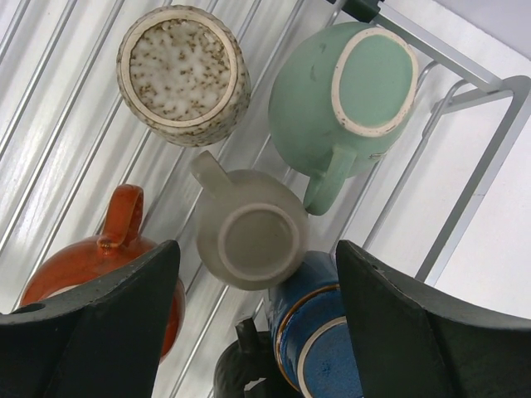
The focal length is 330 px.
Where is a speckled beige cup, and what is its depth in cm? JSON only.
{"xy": [185, 83], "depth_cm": 16.5}
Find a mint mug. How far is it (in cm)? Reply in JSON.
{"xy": [342, 99], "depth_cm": 15.1}
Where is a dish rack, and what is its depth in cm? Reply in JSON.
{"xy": [72, 144], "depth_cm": 23.8}
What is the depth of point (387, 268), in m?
0.108
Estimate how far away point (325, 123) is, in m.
0.159
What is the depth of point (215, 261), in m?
0.165
